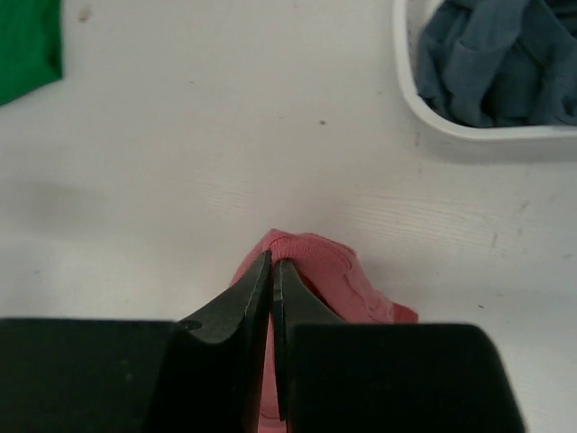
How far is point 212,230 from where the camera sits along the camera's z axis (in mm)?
473

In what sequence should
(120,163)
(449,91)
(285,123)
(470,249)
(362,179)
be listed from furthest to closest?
(120,163) > (285,123) > (362,179) > (470,249) > (449,91)

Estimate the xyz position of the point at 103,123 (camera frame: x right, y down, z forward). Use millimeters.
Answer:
(-294, -157, 556)

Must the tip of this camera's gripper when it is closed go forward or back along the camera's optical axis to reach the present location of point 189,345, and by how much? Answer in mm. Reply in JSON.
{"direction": "back", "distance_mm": 115}

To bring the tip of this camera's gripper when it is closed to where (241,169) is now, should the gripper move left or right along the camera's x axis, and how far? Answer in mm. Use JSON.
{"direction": "left", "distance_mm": 56}

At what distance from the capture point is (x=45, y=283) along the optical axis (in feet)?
1.902

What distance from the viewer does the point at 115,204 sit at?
0.535 meters

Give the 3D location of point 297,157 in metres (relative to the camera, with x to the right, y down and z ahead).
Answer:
(0.010, -0.079, 0.437)

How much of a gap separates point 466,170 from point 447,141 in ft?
0.124

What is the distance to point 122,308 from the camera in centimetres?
51.8

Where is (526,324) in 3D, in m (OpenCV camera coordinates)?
(0.232, 0.100, 0.341)

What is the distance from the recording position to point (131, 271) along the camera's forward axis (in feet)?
1.695

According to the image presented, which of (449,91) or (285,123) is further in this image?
(285,123)

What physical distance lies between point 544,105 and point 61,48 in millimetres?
708

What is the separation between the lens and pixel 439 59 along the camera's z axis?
337 mm

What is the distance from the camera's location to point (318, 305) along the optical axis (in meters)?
0.092

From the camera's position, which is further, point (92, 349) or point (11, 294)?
point (11, 294)

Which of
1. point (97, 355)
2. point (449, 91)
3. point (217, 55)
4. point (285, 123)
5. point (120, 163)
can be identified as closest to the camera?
point (97, 355)

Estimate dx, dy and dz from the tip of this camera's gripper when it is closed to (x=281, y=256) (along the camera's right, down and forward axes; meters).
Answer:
(0.003, -0.002, 0.002)

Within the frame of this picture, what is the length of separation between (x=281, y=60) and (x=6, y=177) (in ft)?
1.793

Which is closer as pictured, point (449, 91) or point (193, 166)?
point (449, 91)

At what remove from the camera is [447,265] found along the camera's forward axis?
0.369 metres

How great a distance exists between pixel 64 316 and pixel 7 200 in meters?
0.247

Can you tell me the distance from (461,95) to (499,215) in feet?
0.469

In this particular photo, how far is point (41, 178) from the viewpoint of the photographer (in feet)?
1.963

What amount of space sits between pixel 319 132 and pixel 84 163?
0.392m

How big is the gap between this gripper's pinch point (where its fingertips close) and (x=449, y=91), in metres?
0.242
